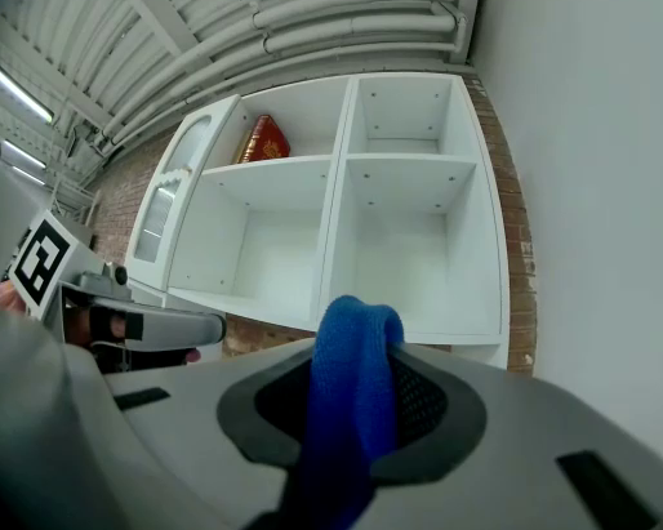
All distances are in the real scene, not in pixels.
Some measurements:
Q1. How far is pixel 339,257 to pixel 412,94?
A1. 20.4 inches.

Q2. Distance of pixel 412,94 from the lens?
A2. 16.0 inches.

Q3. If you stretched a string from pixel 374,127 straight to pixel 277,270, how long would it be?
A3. 22.9 inches.

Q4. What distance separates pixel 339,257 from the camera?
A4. 14.2 inches.

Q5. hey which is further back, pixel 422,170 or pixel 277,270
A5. Pixel 277,270.

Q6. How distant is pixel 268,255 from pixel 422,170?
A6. 20.3 inches.

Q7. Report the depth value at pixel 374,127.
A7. 22.0 inches.

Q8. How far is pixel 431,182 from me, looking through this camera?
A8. 14.5 inches.

